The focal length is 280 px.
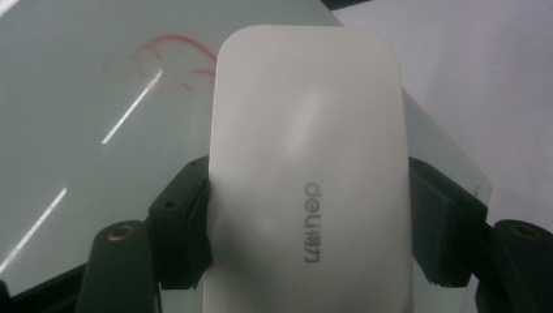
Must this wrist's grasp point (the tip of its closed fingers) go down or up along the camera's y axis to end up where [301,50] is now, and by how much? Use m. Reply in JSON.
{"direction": "up", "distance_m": 0.042}

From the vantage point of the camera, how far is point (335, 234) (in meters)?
0.080

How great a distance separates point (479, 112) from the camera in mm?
240

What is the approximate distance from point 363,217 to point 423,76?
275 mm

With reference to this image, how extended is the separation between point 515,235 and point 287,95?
0.067 meters

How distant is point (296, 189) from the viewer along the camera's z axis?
8.1 cm

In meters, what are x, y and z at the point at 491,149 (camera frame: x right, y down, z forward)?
(0.166, -0.006, 0.217)

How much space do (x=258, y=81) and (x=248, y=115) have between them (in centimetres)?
1.2

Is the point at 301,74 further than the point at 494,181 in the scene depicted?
No

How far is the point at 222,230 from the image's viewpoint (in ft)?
0.269

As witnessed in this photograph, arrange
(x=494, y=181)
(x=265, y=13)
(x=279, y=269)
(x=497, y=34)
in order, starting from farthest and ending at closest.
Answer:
(x=497, y=34), (x=494, y=181), (x=265, y=13), (x=279, y=269)

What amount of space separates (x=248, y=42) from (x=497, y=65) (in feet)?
0.889

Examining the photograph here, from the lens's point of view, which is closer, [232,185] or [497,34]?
[232,185]

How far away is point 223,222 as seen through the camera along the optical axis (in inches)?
3.23

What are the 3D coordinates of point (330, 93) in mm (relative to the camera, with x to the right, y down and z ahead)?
(17, -20, 88)

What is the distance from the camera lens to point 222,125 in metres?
0.087

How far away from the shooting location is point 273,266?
3.13 inches

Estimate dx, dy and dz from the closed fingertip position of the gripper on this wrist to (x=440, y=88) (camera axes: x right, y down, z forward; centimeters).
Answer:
(15.2, -7.6, 16.5)

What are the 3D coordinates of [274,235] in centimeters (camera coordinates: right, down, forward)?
(-0.1, 2.2, 8.0)

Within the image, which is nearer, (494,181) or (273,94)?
(273,94)

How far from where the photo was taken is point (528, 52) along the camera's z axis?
24.7 centimetres

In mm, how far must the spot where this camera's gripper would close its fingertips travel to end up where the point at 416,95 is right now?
232

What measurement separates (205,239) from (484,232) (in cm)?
7.2

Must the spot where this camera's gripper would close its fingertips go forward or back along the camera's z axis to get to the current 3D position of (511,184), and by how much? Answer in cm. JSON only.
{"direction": "forward", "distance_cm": 8.1}

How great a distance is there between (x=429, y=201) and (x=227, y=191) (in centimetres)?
5.6

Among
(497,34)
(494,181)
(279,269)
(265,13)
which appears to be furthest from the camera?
(497,34)

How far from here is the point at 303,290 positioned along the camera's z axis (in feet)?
0.258
